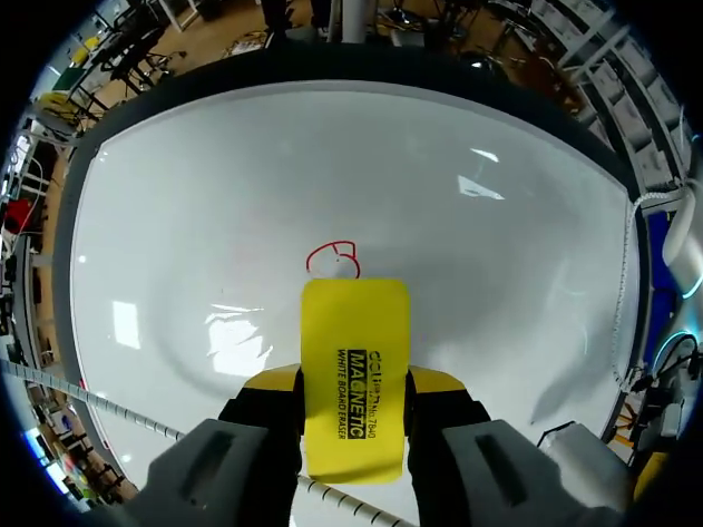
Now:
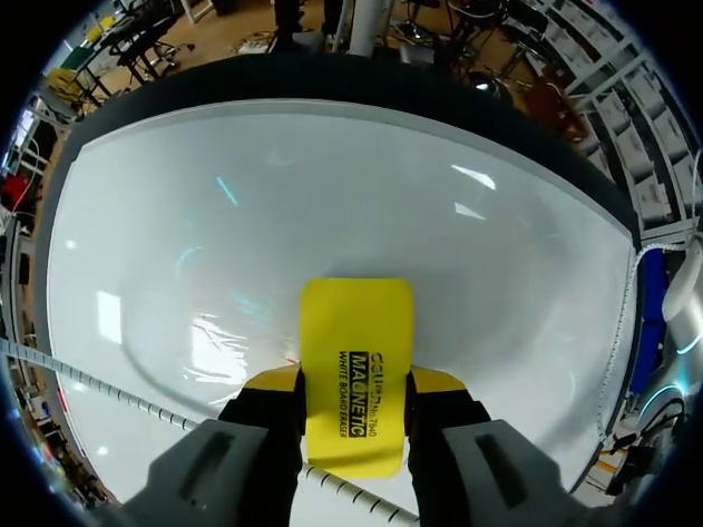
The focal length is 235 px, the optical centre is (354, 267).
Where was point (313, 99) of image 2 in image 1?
[324, 81]
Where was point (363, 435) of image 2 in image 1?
moved
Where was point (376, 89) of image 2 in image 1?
[374, 70]
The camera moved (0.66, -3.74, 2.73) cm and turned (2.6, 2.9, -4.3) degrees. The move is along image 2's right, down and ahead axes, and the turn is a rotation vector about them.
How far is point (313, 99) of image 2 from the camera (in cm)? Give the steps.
In image 1: (324, 81)
Lens distortion: too large to triangulate
Depth ≈ 13.4 cm
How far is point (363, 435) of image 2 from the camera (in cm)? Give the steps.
In image 1: it moved, so can't triangulate
Depth ≈ 8.7 cm
